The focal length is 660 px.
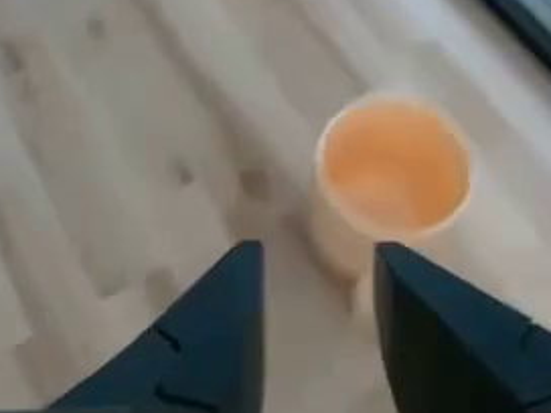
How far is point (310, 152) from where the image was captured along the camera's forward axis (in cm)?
46.0

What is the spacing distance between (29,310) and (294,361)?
0.16 meters

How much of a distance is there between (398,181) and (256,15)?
0.18m

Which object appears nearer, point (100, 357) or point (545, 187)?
point (100, 357)

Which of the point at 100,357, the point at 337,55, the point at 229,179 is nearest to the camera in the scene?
the point at 100,357

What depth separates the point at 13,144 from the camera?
452 millimetres

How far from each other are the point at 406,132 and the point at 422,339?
316mm

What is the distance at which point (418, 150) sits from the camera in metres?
0.40

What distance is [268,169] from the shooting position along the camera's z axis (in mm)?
453

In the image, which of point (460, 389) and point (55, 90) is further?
point (55, 90)

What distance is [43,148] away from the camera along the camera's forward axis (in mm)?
452

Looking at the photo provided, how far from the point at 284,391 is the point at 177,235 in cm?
11.8

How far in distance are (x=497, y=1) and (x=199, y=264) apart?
31.6 cm

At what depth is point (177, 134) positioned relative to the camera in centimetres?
46.1

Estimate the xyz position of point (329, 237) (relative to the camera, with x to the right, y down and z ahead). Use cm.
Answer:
(3.2, 1.8, 39.3)

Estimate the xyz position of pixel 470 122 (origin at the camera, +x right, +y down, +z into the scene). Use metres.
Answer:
(0.142, -0.062, 0.476)

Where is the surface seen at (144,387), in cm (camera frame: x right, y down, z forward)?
(-1.2, 1.7, 6.2)

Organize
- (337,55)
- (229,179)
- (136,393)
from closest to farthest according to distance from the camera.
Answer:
(136,393) < (229,179) < (337,55)

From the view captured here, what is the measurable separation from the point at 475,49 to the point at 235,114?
19.5 centimetres

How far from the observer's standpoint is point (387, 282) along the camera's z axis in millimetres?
100

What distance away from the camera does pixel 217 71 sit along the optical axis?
0.48m

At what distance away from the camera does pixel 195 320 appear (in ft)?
0.25
